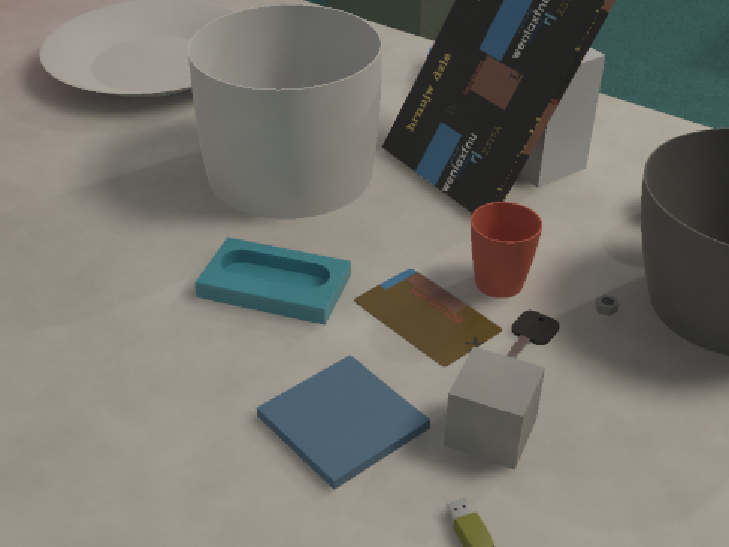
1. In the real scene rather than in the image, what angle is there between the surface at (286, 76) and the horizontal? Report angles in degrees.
87°
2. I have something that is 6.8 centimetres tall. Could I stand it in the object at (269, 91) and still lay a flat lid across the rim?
Yes
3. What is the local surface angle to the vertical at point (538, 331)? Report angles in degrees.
90°
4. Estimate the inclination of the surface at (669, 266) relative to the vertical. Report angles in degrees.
11°
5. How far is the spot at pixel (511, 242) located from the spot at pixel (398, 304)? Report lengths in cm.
8.6 centimetres
